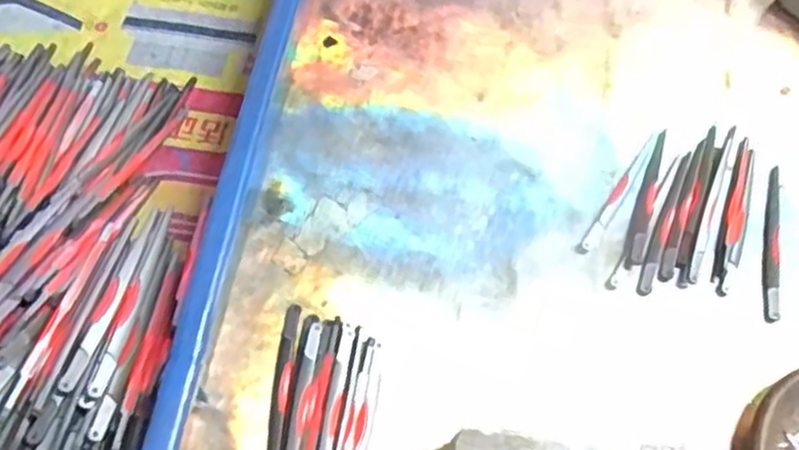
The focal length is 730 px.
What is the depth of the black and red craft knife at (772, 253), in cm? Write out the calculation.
Edge pixels: (771, 168), (770, 323)
Actual span across the view ~ 8.9 cm
Span in the image = sqrt((771 - 770)**2 + (323 - 168)**2) = 155 px
Distance = focal length * actual span / span in the image = 730 * 8.9 / 155 = 41.9 cm
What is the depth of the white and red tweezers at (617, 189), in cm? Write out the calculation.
Edge pixels: (659, 133), (581, 254)
Actual span across the view ~ 8.5 cm
Span in the image = sqrt((659 - 581)**2 + (254 - 133)**2) = 144 px
Distance = focal length * actual span / span in the image = 730 * 8.5 / 144 = 43.1 cm
